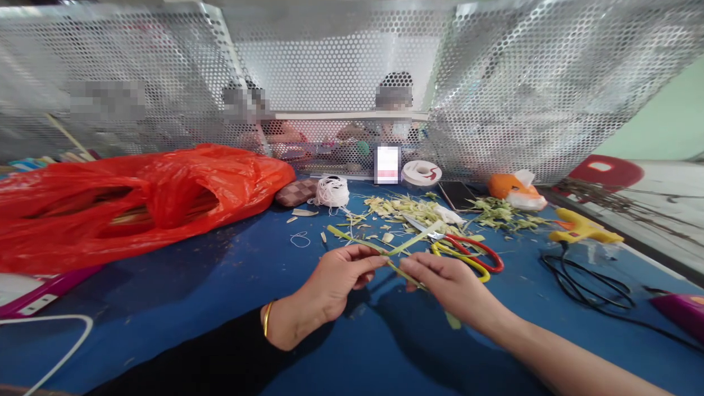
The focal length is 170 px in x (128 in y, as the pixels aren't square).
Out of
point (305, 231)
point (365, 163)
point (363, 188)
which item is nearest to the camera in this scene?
point (305, 231)

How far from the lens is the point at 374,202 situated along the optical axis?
1.523ft

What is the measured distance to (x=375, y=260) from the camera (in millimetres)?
227

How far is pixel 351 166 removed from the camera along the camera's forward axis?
0.64 metres

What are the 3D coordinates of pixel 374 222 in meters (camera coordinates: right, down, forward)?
(0.052, 0.077, 0.401)

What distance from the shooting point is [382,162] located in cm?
55.6

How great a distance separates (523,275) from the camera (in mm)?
291

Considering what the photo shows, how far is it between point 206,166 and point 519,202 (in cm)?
64.9

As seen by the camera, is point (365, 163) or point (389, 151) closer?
point (389, 151)

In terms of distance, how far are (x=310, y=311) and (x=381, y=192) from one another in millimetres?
416

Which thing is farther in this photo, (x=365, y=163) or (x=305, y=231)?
(x=365, y=163)

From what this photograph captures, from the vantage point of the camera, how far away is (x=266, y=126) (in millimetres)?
1048

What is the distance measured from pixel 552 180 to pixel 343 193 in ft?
2.31

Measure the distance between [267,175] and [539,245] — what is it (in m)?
0.59

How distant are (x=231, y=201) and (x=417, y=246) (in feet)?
1.11

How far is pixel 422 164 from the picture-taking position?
0.54 metres

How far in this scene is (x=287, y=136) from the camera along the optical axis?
1061 millimetres

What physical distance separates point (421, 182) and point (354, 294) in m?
0.41

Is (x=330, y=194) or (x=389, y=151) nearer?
(x=330, y=194)

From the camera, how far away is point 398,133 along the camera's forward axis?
3.446 ft

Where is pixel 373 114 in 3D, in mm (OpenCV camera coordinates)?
(128, -649, 1022)

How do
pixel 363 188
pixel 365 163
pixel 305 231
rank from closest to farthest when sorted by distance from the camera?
pixel 305 231 < pixel 363 188 < pixel 365 163

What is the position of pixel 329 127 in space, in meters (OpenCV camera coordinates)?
(-0.141, -0.578, 1.077)
